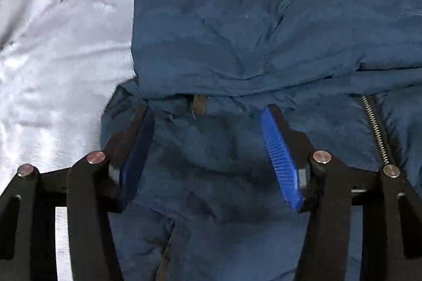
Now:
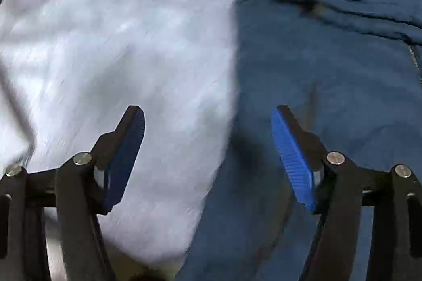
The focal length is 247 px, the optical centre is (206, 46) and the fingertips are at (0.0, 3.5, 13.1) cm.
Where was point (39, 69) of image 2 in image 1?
out of view
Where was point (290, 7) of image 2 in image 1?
[168, 105]
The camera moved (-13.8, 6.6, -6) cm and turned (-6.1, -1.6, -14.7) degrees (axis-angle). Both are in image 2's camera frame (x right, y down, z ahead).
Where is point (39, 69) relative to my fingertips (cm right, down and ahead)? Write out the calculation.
Same point in image 1: out of view, so can't triangulate
Estimated depth ≈ 23.2 cm
Right of the camera ≈ -18.8 cm
Down from the camera ≈ 2.6 cm
Offset = (right, down, depth) - fingertips = (-18.8, 2.6, 23.2) - (0.0, 3.5, 13.1) = (-18.8, -0.9, 10.1) cm
Between the fingers? no
